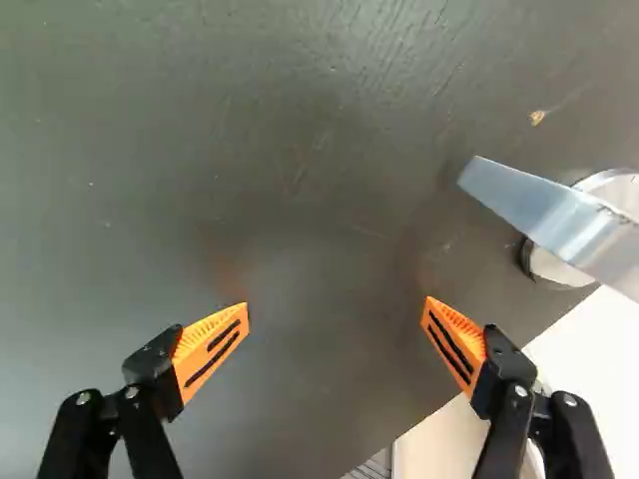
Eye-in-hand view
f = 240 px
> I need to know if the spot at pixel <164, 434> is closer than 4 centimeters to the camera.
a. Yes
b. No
b
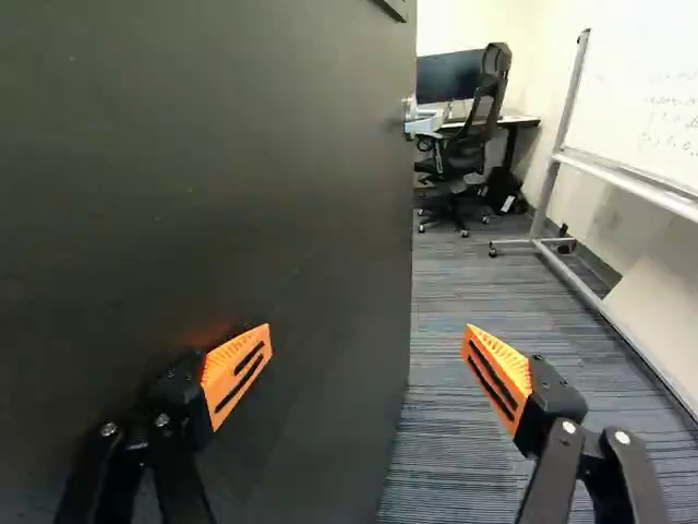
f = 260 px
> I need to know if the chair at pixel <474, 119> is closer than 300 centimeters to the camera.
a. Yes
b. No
a
